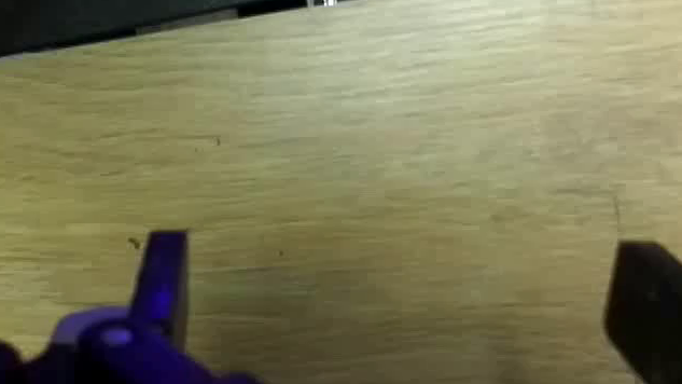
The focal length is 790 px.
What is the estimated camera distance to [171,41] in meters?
0.269

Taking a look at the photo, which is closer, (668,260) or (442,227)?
(668,260)

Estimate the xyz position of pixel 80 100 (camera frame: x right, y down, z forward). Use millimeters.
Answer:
(-93, -33, 272)

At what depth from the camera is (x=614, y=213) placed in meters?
0.270

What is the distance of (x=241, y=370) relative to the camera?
0.917 ft

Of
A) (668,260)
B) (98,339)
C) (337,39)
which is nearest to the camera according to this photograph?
(98,339)

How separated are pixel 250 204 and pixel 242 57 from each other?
0.166ft

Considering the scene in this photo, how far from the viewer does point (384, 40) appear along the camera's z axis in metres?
0.267

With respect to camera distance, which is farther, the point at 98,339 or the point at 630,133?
the point at 630,133

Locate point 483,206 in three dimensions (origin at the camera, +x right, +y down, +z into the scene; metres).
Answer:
(0.046, 0.005, 0.271)

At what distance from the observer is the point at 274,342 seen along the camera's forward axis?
0.278 metres

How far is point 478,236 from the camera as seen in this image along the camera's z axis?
0.894 ft

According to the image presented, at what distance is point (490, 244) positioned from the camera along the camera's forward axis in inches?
10.73

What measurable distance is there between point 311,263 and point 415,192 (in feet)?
0.140

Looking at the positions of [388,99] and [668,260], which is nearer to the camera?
[668,260]

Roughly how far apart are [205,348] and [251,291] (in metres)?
0.027

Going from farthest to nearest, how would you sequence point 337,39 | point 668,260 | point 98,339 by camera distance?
1. point 337,39
2. point 668,260
3. point 98,339

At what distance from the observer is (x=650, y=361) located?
0.505ft

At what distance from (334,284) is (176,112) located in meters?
0.081

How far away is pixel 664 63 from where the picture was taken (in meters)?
0.265

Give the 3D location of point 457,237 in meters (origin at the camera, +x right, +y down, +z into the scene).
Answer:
(0.038, 0.015, 0.273)

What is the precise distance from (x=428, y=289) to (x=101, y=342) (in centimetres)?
17.6

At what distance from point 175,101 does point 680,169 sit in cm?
16.6
